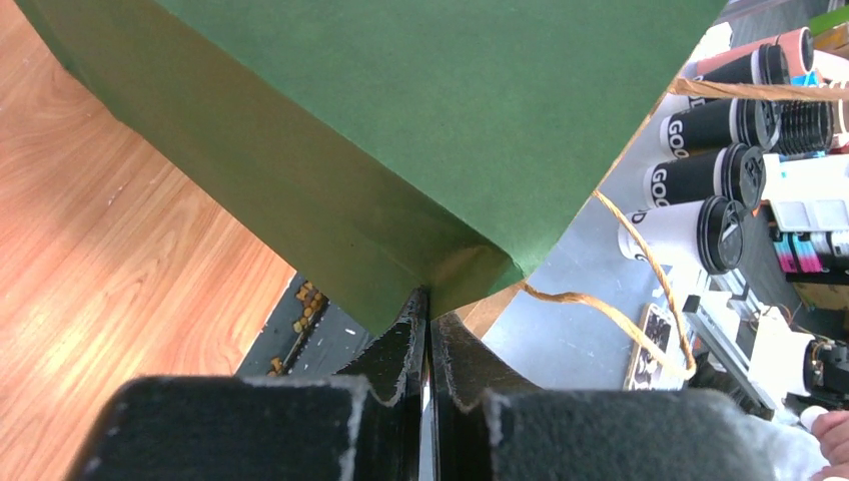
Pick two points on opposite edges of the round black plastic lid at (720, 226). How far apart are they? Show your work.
Real size ≈ 8.5 cm
Edge pixels: (720, 196), (720, 274)
Size in pixels = 274 − 196 = 78 px
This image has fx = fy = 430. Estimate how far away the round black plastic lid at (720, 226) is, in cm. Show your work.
Depth = focal length × real size ÷ size in pixels = 430 × 8.5 ÷ 78 = 46.9 cm
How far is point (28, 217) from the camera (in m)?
0.230
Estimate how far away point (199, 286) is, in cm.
27.9
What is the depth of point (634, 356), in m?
0.583
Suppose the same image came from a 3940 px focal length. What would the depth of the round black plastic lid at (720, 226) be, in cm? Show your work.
Depth = focal length × real size ÷ size in pixels = 3940 × 8.5 ÷ 78 = 429.4 cm
